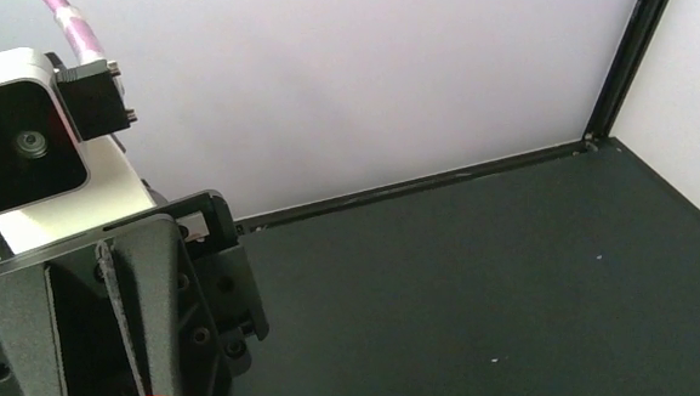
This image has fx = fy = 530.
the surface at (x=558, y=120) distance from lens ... 35.3 inches
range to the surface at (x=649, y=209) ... 30.4 inches
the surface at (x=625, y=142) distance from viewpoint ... 35.4 inches
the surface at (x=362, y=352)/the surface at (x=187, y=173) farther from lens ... The surface at (x=187, y=173)
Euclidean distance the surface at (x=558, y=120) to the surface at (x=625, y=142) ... 4.7 inches
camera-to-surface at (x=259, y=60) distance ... 25.1 inches
